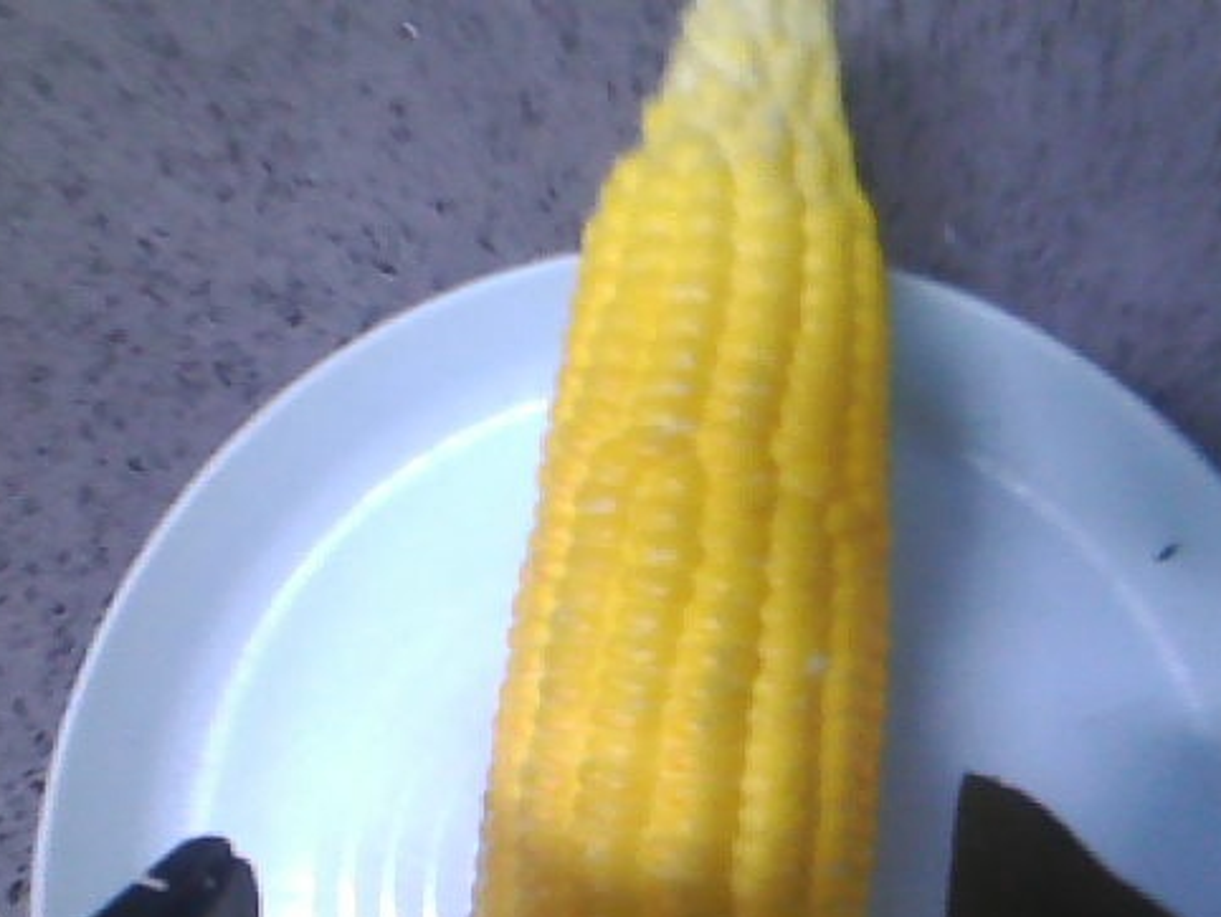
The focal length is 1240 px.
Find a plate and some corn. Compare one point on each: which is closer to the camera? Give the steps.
Plate: at (1110, 647), depth: about 17.1 cm
Corn: at (682, 784), depth: about 13.3 cm
Compare the depths: 13.3 < 17.1
Answer: corn
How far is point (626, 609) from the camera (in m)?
0.136
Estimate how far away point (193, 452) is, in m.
0.216
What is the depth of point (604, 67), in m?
0.208
